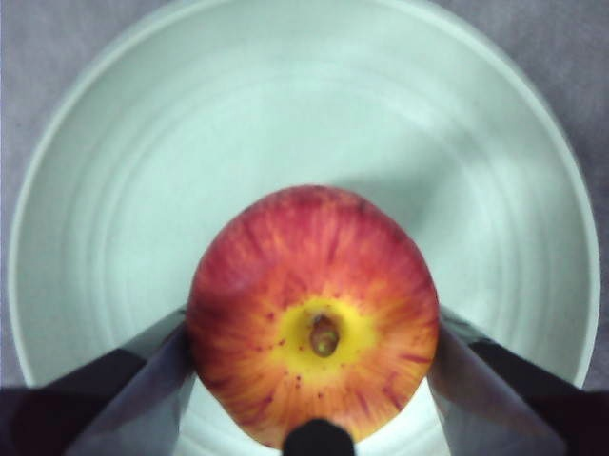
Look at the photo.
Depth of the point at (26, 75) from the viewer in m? Around 0.184 m.
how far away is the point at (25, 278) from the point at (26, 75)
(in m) Around 0.089 m.
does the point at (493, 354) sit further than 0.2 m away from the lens Nope.
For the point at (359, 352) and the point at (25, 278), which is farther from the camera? The point at (25, 278).
